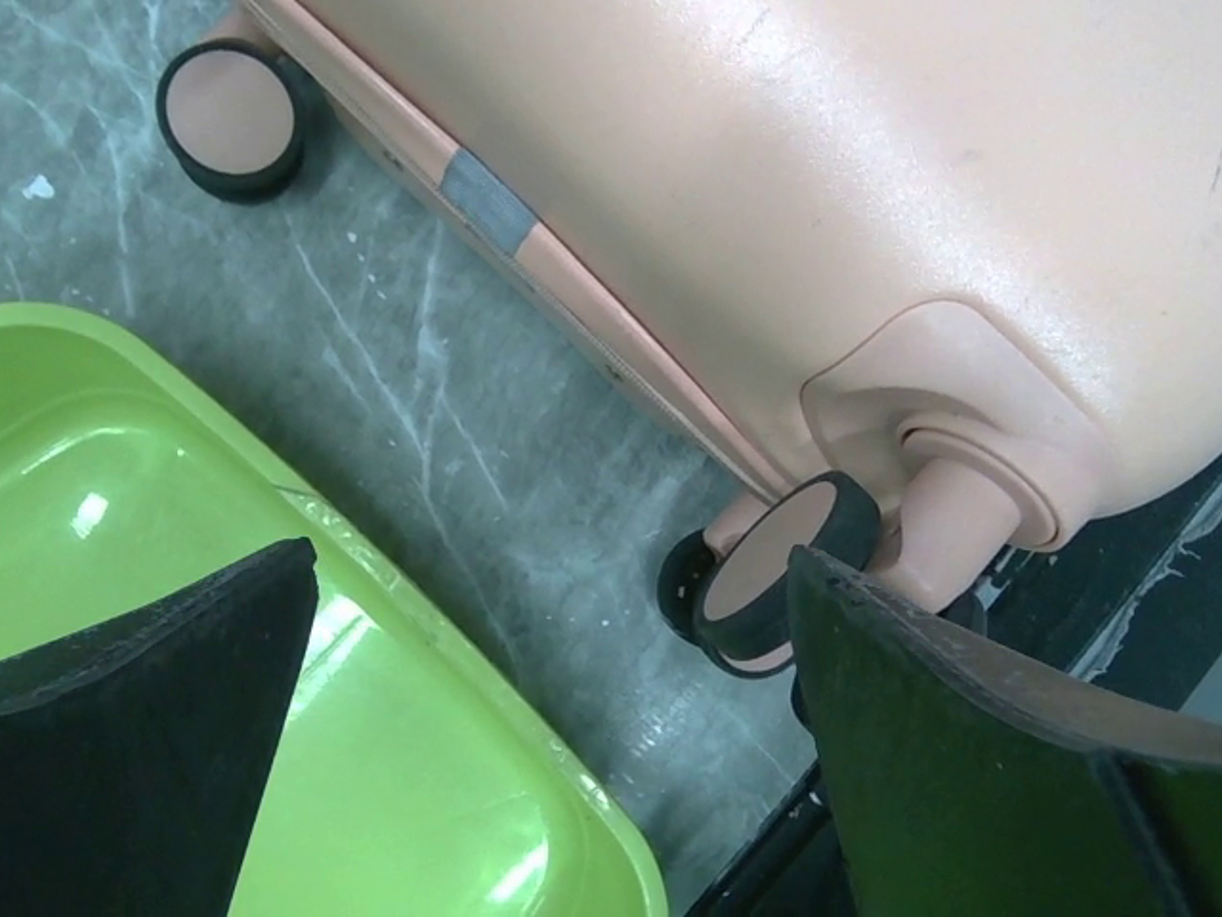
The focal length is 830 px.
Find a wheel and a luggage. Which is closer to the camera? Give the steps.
Wheel: at (230, 119), depth ~ 32.1 cm
Luggage: at (955, 243), depth ~ 16.9 cm
Compare the depths: 16.9 < 32.1
Answer: luggage
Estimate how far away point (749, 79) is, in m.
0.172
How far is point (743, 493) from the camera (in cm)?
36.0
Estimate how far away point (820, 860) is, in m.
0.373
